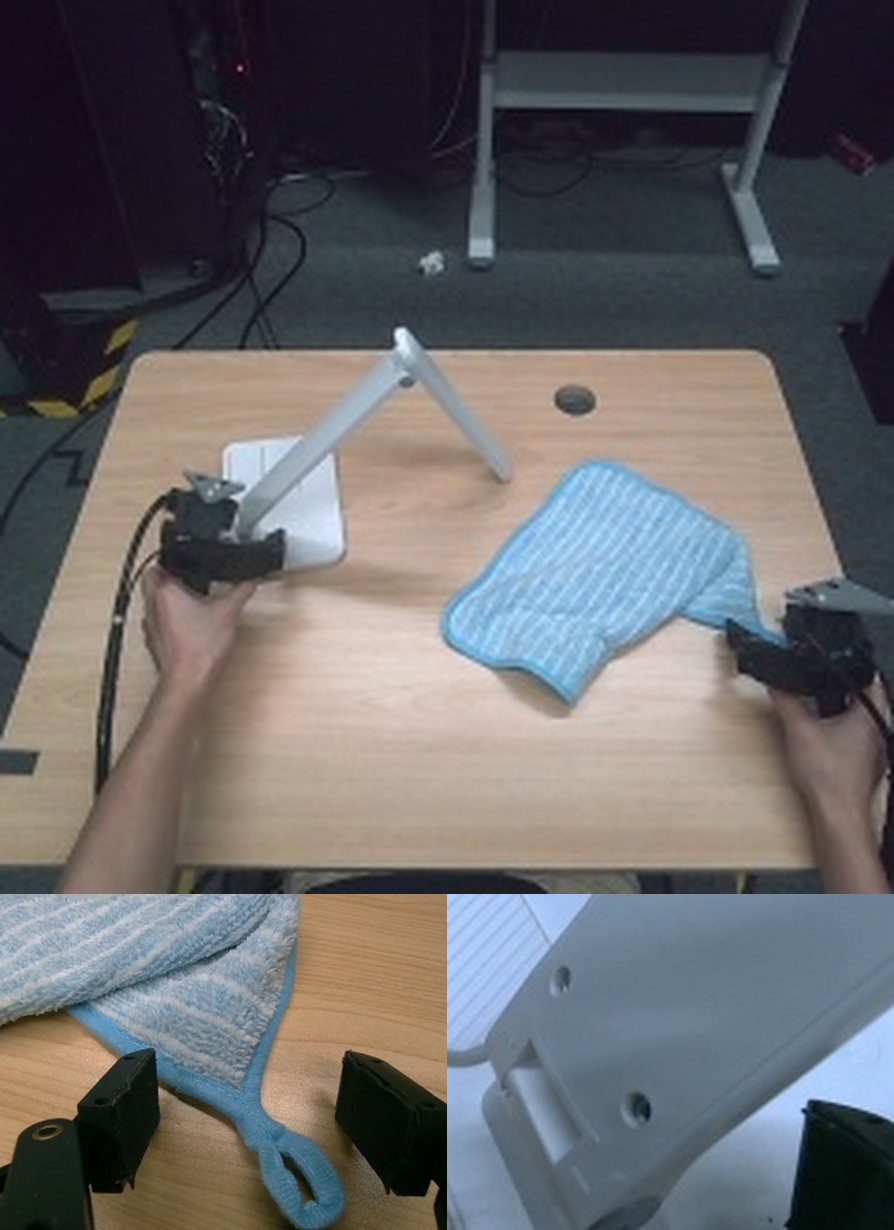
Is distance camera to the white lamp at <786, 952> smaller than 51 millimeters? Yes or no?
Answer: no
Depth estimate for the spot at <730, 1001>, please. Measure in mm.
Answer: ~73 millimeters
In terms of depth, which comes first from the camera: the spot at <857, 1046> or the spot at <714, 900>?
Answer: the spot at <714, 900>
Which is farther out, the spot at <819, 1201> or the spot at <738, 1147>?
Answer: the spot at <738, 1147>
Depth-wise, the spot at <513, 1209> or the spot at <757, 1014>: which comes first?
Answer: the spot at <757, 1014>
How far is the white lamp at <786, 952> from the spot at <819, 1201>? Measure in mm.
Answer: ~41 millimeters
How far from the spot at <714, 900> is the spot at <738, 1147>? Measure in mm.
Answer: ~63 millimeters
